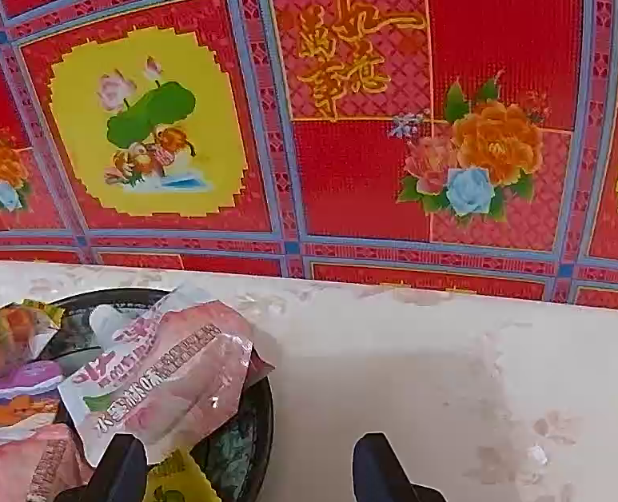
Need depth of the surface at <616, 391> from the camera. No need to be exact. 17 cm, roughly.
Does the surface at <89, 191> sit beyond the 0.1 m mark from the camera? yes
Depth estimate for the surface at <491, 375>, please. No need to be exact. 19 cm, roughly.
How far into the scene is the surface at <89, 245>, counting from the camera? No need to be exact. The surface at <89, 245> sits about 31 cm away.
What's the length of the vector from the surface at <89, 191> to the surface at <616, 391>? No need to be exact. Estimated: 30 cm.
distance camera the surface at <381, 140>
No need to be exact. It's 22 cm away.
